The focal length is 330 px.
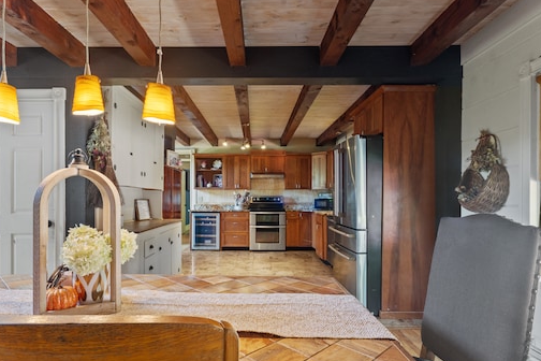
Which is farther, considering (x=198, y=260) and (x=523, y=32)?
(x=198, y=260)

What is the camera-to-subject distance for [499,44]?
260 centimetres

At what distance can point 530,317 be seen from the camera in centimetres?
90

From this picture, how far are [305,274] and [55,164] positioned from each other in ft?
11.5

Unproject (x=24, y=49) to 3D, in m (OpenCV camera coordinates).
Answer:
(-2.21, -1.17, 2.84)

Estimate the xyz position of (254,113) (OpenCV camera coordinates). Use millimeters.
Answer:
(-257, -1049, 5167)

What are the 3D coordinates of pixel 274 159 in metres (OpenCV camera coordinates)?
(0.07, -0.45, 7.16)

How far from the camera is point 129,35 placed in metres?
2.37

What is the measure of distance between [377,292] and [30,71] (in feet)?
12.5

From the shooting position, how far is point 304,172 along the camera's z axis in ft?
23.4

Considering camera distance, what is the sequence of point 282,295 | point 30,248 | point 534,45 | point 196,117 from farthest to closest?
point 196,117, point 30,248, point 534,45, point 282,295

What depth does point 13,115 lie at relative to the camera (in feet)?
4.90

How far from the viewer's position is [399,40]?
2.91 m

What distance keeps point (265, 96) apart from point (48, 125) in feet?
8.20

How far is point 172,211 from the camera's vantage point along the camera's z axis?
18.7 ft

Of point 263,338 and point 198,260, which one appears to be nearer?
point 263,338

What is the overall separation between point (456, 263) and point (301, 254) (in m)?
5.34

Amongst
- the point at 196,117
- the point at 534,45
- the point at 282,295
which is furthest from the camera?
the point at 196,117

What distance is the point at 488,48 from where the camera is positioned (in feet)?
8.88

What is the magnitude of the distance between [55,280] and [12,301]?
300mm

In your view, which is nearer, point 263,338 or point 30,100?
point 263,338

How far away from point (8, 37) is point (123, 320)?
10.7ft

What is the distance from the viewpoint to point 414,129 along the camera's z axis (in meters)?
3.23
